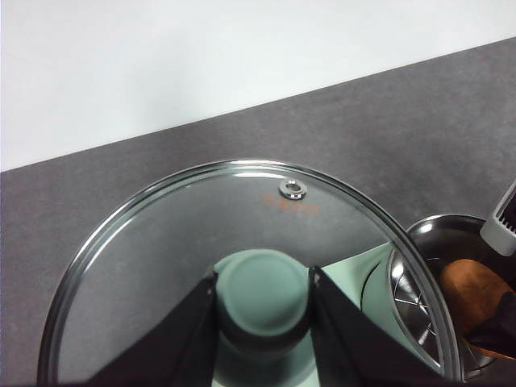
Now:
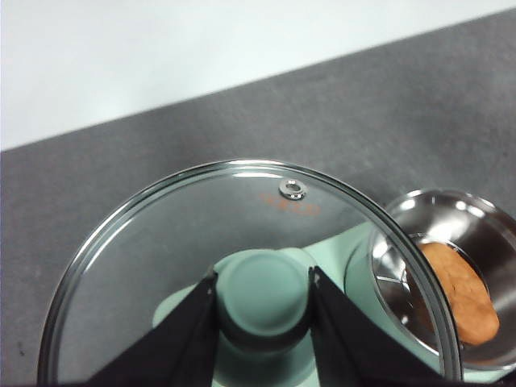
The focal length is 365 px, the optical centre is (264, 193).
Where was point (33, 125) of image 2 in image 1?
[59, 139]
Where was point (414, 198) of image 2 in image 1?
[429, 221]
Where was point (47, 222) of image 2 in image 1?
[69, 234]
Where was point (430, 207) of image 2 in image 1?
[446, 232]
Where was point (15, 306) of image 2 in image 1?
[37, 317]
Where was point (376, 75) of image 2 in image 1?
[390, 98]
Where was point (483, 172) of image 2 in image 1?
[496, 196]
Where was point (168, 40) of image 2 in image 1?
[192, 62]
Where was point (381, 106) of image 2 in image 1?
[396, 129]
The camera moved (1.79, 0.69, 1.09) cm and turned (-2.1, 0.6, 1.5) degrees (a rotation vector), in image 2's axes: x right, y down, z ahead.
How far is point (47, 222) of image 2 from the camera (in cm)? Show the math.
Same point in image 1: (69, 234)
Lens distortion: small
Without the rotation = (69, 234) rotated by (2.1, -0.6, -1.5) degrees = (66, 226)
Parallax in x = 66 - 47 = 19 px
Pixels from centre = 66 - 264 = -198 px
Depth = (focal length × move right - pixels from centre × move ahead) / parallax = (365 × 1.79 - (-198) × 1.09) / 19 = (653.35 - (-215.82)) / 19 = 869.17 / 19 = 45.7 cm
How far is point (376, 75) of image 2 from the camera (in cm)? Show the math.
Same point in image 1: (390, 98)
Lens distortion: small
Without the rotation = (390, 98) rotated by (2.1, -0.6, -1.5) degrees = (384, 81)
Parallax in x = 384 - 376 = 8 px, too small to triangulate
Depth by eye ≈ 62.1 cm
